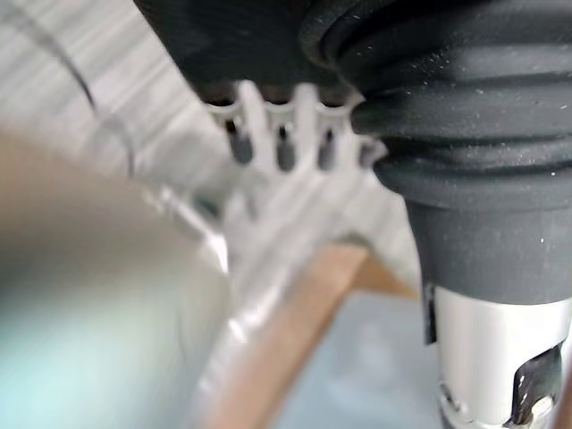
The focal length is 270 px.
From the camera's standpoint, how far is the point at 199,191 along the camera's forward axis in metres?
0.554

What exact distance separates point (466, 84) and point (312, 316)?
1.661 ft

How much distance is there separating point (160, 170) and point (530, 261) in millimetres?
575

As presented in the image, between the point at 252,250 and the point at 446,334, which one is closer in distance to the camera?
the point at 446,334

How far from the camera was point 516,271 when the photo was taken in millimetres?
65

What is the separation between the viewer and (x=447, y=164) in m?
0.064

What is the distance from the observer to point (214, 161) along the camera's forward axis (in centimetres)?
56.5

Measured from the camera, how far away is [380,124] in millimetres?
67

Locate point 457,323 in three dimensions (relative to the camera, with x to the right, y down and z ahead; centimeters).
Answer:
(4.8, 3.0, 8.2)

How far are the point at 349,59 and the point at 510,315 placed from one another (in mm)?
77

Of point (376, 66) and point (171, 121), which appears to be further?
point (171, 121)

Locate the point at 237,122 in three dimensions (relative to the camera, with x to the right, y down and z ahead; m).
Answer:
(-0.027, -0.046, 0.126)

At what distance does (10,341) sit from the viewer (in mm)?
136

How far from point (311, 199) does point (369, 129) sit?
575 millimetres

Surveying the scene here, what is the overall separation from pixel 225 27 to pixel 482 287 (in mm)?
95

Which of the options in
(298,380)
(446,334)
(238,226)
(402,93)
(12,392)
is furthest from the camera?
(238,226)

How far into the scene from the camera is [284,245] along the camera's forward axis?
2.030ft

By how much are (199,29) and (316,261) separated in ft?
1.931

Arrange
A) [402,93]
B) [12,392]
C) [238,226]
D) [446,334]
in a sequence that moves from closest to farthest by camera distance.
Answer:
[402,93]
[446,334]
[12,392]
[238,226]

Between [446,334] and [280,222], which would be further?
[280,222]

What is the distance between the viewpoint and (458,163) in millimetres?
62

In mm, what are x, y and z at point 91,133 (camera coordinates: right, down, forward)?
(-368, -160, 489)

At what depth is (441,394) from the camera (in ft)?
0.311
